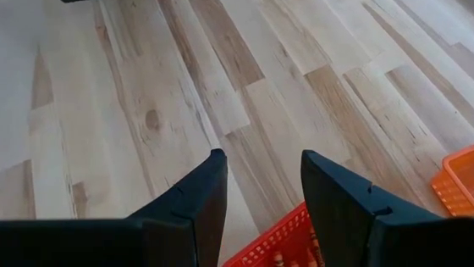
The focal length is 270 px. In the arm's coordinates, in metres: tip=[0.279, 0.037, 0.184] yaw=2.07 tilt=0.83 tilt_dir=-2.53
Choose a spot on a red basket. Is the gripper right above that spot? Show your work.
Red basket: at (286, 238)
Spot straight below the gripper: (276, 215)
Error right in the picture ≈ 0.009 m
Error up in the picture ≈ -0.022 m
Picture right, in the arm's axes = (cos(yaw), sin(yaw)) = (cos(2.07), sin(2.07)) = (-0.479, 0.878)
Picture up, in the arm's axes = (-sin(yaw), cos(yaw)) = (-0.878, -0.479)
Move = error right · picture right + error up · picture up = 0.009 · (-0.479, 0.878) + (-0.022) · (-0.878, -0.479) = (0.015, 0.018) m
Goal = tip + move = (0.279, 0.037) + (0.015, 0.018) = (0.294, 0.055) m
Distance to move = √(0.015² + 0.018²) = 0.023 m
Lined up (within 0.02 m)? 0.023 ≥ 0.02, so no
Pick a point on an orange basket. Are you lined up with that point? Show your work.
Orange basket: at (472, 182)
Spot straight below the gripper: (276, 215)
Error right in the picture ≈ 0.202 m
Error up in the picture ≈ 0.030 m
Picture right, in the arm's axes = (cos(yaw), sin(yaw)) = (cos(2.07), sin(2.07)) = (-0.479, 0.878)
Picture up, in the arm's axes = (-sin(yaw), cos(yaw)) = (-0.878, -0.479)
Move = error right · picture right + error up · picture up = 0.202 · (-0.479, 0.878) + 0.030 · (-0.878, -0.479) = (-0.123, 0.163) m
Goal = tip + move = (0.279, 0.037) + (-0.123, 0.163) = (0.156, 0.200) m
Distance to move = √((-0.123)² + 0.163²) = 0.204 m
Lined up (within 0.02 m)? 0.204 ≥ 0.02, so no
